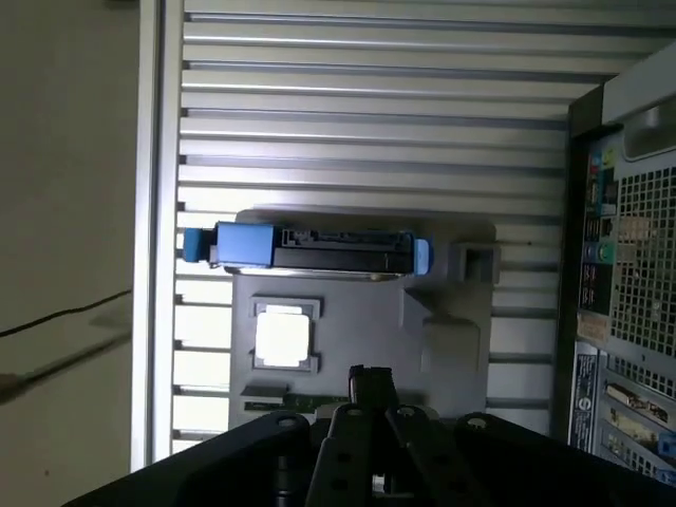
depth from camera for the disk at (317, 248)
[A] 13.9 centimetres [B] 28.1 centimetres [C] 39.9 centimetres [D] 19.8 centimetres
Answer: [D] 19.8 centimetres
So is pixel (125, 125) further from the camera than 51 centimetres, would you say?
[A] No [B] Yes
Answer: [B] Yes
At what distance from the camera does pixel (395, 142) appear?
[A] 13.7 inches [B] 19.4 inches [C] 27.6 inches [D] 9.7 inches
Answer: [A] 13.7 inches
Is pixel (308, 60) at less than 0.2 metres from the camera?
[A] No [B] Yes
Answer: [A] No
